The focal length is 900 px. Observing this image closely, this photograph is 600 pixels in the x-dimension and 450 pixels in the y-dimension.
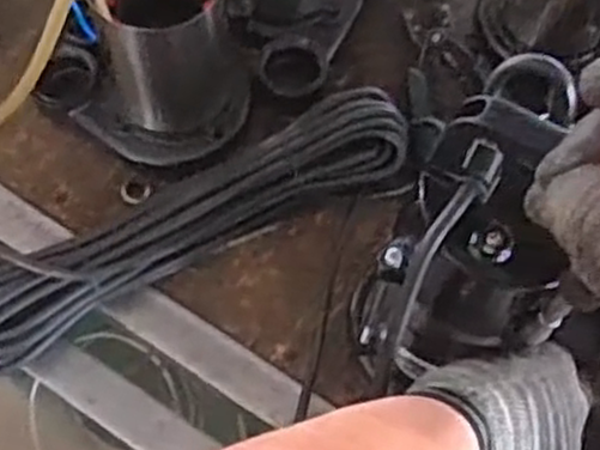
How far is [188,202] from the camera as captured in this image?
653mm

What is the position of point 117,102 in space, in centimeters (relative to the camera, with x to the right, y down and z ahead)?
(-14.1, -9.5, 68.7)

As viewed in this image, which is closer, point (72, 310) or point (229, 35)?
point (72, 310)

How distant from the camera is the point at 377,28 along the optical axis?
75.5 centimetres

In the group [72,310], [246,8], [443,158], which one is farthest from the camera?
[246,8]

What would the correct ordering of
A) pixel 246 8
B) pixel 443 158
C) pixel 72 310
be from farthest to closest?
pixel 246 8, pixel 72 310, pixel 443 158

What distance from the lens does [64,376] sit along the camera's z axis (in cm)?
65.4

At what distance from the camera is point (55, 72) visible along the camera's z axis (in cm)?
71.7

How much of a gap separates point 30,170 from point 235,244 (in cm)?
17.9

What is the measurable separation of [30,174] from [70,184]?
0.035 m

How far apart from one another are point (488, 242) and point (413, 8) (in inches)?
16.05

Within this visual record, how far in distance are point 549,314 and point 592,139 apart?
0.460 ft

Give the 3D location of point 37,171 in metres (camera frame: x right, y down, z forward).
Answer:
(-0.209, -0.043, 0.705)

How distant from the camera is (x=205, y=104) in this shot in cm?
68.1

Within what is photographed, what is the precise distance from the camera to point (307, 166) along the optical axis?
2.203 ft

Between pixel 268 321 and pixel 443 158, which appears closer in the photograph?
pixel 443 158

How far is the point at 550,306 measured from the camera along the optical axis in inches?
15.85

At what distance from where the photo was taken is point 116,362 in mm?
1427

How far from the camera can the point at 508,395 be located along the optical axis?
45.5 centimetres

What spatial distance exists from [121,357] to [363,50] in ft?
2.768

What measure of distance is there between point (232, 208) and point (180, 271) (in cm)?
6.0

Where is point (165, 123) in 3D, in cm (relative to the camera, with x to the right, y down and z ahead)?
(-10.4, -7.9, 69.1)
